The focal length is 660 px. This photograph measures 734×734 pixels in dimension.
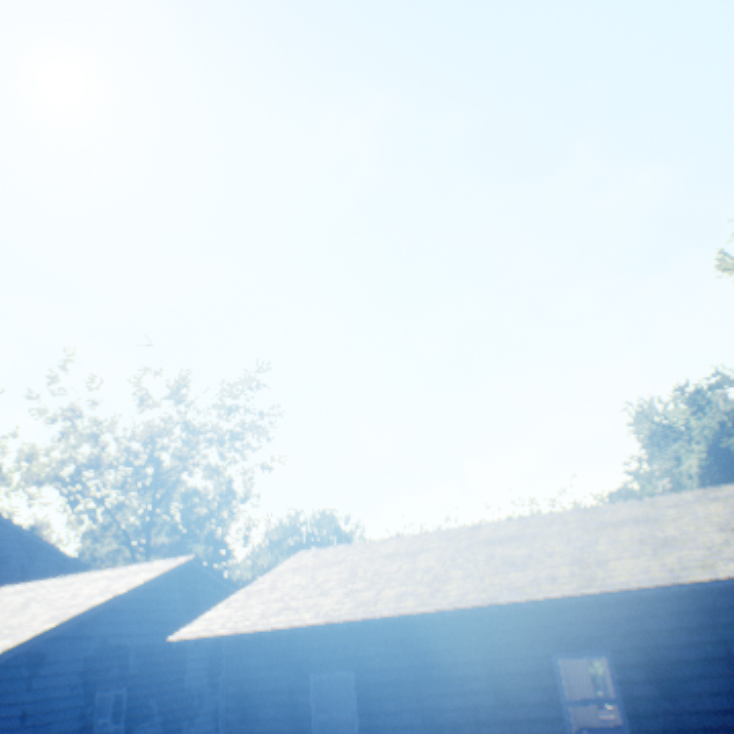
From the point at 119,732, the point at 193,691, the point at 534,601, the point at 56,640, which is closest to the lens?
the point at 534,601

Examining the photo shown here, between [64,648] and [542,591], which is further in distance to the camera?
[64,648]

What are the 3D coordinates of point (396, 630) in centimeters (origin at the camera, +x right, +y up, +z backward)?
(56, -535, -1363)

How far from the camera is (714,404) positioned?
72.0m

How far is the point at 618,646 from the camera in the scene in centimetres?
1210

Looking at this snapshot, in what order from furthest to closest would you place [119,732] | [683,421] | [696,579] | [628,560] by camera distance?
1. [683,421]
2. [119,732]
3. [628,560]
4. [696,579]

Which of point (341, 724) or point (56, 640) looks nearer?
point (56, 640)

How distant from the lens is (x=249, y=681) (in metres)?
14.5

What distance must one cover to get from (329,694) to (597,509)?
8898 mm

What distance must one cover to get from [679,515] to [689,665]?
3951 mm

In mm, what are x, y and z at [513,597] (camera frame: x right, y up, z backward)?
(2547, -4058, -11877)

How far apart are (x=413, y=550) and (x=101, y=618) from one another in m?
7.89

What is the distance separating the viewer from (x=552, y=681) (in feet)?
40.4

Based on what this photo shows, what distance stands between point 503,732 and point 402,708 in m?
1.95

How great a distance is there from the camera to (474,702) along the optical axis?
12.7 metres

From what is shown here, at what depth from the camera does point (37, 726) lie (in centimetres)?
1377

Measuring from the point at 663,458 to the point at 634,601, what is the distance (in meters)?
73.0

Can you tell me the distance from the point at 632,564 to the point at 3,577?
75.2ft

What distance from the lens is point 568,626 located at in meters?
12.5

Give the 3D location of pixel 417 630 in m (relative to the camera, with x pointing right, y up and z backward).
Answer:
(0.97, -5.29, -13.47)

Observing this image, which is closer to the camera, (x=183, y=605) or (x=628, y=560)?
(x=628, y=560)

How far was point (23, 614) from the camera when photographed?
16.0 meters

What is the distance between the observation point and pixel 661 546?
42.5 feet
